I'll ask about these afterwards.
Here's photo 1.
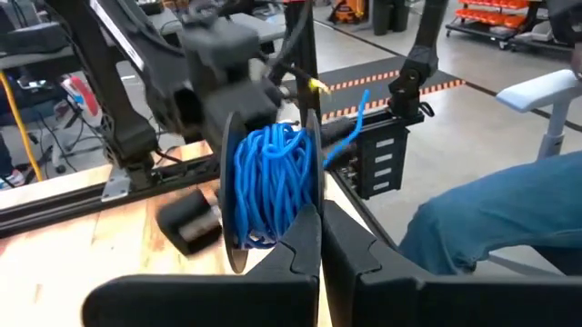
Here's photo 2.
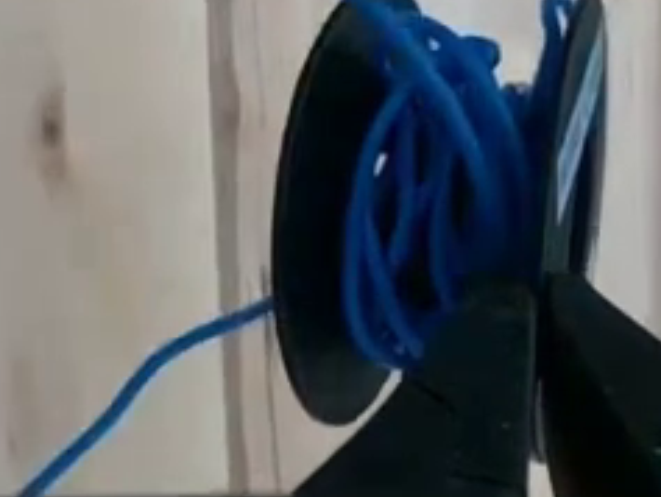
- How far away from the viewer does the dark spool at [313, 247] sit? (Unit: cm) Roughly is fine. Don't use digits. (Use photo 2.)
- Thirteen centimetres
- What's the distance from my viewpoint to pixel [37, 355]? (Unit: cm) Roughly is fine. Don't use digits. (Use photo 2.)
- Twenty-five centimetres
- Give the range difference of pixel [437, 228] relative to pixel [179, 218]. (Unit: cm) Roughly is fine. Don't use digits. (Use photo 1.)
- Thirty-four centimetres
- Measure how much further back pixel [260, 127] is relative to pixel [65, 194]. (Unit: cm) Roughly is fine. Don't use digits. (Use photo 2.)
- Four centimetres
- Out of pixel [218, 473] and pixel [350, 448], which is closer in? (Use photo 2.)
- Pixel [350, 448]
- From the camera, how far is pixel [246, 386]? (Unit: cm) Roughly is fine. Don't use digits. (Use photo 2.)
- Thirty centimetres
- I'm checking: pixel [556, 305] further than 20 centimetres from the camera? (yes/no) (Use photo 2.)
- No
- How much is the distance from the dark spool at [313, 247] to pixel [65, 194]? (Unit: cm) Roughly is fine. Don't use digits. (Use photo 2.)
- Fourteen centimetres
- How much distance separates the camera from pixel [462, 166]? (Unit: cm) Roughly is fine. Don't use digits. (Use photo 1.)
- One hundred seventy-one centimetres
